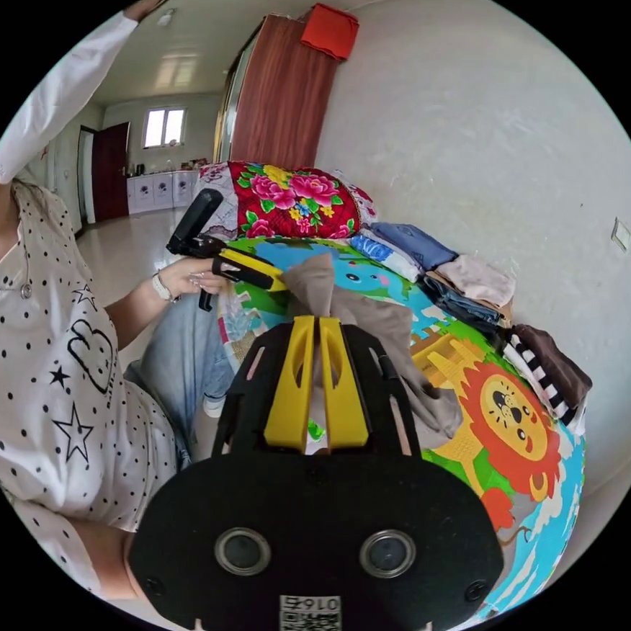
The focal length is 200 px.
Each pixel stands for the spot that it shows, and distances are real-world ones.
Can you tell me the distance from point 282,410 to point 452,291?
83.5 cm

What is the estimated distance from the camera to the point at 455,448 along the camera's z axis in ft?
0.898

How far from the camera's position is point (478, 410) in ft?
1.146

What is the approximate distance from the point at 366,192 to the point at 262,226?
927 millimetres

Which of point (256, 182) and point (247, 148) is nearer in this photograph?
point (256, 182)

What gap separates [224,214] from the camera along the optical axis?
779 mm

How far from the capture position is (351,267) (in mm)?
859

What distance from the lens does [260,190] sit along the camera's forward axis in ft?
3.029

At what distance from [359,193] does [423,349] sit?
1171mm

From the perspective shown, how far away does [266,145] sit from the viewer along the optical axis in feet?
4.278

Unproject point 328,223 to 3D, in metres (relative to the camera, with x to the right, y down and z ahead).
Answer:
(0.071, -0.514, 1.076)

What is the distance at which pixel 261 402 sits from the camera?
0.069m

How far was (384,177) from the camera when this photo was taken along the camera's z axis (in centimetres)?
118.9

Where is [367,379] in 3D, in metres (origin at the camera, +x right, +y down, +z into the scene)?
(0.021, 0.026, 0.078)

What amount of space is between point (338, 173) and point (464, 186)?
0.928m

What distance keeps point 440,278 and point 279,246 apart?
70.2 centimetres

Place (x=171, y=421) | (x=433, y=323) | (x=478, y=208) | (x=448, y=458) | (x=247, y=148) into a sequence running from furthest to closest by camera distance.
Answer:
(x=247, y=148) → (x=478, y=208) → (x=433, y=323) → (x=171, y=421) → (x=448, y=458)

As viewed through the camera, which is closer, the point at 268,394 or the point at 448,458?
the point at 268,394

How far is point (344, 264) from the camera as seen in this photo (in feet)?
2.834

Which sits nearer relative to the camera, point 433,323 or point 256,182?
point 433,323

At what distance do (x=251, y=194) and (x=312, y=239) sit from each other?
0.396 m

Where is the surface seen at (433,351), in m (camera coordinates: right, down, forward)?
(0.321, 0.098, 0.496)

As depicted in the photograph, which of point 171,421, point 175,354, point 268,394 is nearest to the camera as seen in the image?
point 268,394
